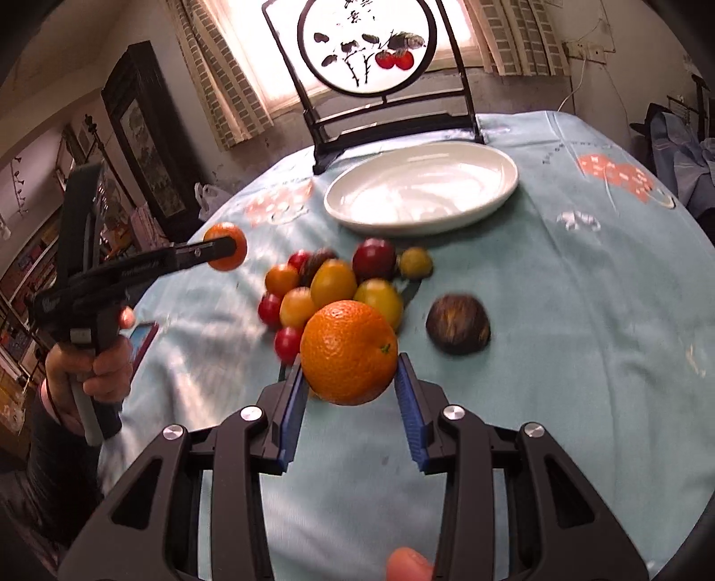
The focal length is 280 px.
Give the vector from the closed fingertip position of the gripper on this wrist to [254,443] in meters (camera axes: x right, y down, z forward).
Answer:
(-0.029, 0.006, -0.064)

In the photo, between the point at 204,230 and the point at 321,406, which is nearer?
the point at 321,406

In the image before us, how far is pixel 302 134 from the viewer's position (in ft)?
3.854

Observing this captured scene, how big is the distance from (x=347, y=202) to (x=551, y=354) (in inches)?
12.35

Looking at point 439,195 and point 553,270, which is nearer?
point 553,270

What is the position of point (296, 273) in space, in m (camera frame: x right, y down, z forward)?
(-0.059, -0.019, 0.276)

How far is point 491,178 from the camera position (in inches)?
12.01

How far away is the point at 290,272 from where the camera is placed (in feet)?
0.883

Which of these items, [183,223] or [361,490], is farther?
[183,223]

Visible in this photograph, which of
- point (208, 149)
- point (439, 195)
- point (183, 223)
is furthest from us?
point (183, 223)

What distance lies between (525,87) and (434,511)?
1263 mm

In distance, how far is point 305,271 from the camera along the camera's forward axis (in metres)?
0.259

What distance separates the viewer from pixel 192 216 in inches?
57.62

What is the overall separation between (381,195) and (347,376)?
320 mm

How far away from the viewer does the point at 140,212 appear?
4.856ft

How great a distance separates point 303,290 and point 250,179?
1488 mm

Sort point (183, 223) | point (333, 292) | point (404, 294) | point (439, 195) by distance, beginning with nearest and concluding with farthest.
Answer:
point (333, 292)
point (404, 294)
point (439, 195)
point (183, 223)

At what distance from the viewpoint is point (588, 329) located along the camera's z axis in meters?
0.140

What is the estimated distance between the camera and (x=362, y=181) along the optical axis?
0.404m

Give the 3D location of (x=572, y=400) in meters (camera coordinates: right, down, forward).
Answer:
(0.131, 0.065, 0.116)

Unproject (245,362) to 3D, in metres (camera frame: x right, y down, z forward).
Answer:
(-0.101, 0.066, 0.237)

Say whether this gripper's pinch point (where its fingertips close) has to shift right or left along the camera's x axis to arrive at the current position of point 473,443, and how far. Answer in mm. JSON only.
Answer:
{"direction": "right", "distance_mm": 31}

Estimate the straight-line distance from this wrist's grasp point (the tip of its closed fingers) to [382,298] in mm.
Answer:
76

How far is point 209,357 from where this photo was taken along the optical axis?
258mm

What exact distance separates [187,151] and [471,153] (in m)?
1.700

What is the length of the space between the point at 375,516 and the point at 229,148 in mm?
1404

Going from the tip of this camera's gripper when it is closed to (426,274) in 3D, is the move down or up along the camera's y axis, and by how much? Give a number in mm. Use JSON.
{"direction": "up", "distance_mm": 51}
